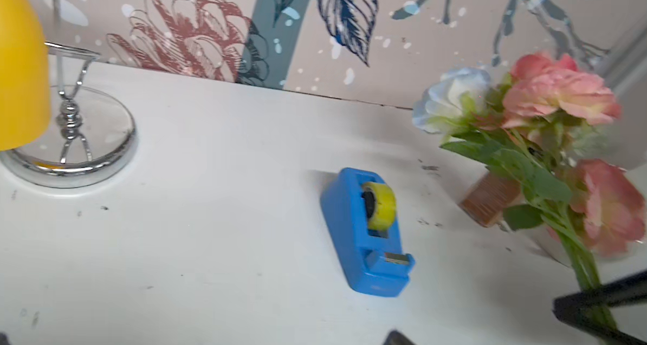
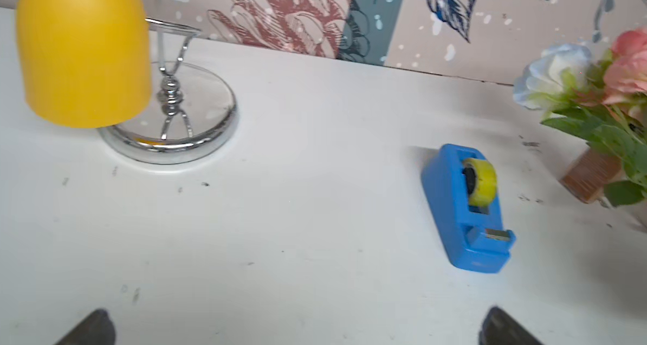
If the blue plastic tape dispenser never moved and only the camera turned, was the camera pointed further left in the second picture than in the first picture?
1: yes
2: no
1: yes
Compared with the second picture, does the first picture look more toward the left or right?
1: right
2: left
1: right
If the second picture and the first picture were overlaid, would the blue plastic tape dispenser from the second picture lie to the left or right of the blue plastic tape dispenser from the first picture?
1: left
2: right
2: right
